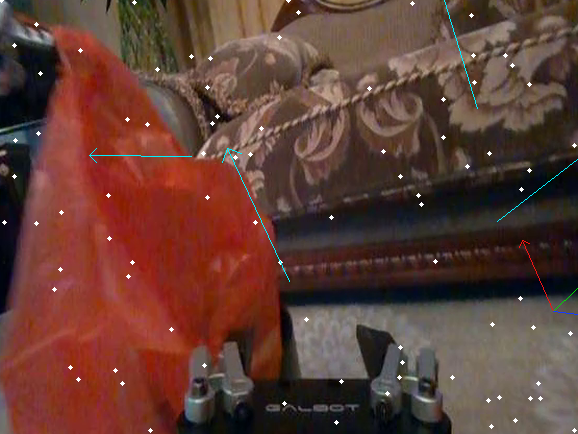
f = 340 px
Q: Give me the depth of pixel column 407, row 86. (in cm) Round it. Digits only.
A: 69
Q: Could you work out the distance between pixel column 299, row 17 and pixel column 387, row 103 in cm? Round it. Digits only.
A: 116
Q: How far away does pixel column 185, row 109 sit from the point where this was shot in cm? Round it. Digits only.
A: 101
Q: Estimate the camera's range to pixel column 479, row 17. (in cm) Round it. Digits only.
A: 112
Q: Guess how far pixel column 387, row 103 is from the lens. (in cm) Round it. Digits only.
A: 71
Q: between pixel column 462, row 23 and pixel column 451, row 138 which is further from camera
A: pixel column 462, row 23
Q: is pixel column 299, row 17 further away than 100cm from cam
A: Yes
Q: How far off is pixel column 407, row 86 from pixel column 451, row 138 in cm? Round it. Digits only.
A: 12
